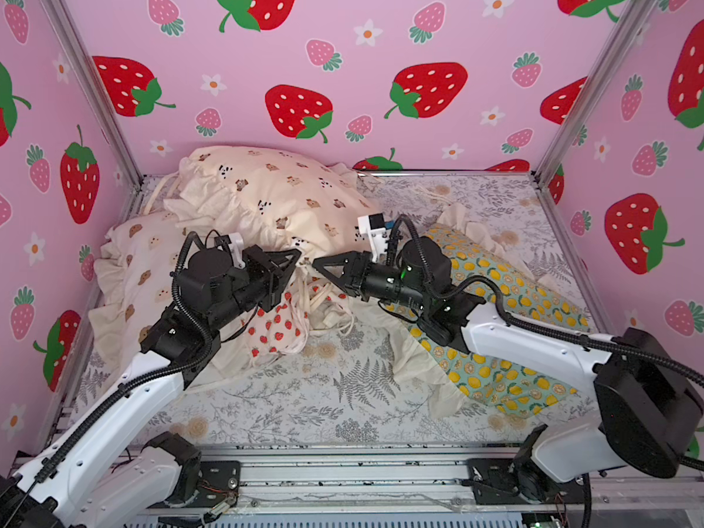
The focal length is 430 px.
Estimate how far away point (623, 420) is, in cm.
44.1
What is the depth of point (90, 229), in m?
1.057
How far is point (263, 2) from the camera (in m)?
0.905
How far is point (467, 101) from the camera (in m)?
1.097
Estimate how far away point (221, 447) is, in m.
0.821
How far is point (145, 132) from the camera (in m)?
1.144
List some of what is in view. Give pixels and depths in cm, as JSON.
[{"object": "aluminium base rail platform", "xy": [440, 498], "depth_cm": 74.6}]
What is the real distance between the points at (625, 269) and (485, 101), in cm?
50.7
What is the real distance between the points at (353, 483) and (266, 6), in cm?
95.8
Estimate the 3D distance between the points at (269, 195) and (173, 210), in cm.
26.8
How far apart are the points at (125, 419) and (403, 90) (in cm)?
92.2
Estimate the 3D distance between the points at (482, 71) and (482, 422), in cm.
78.6
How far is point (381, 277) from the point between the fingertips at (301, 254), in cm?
14.6
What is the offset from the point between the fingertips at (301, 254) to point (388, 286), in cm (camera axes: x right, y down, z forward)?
14.1, 4.4, -6.1
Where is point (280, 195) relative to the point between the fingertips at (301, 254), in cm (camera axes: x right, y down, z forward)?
-4.7, -10.9, 12.0
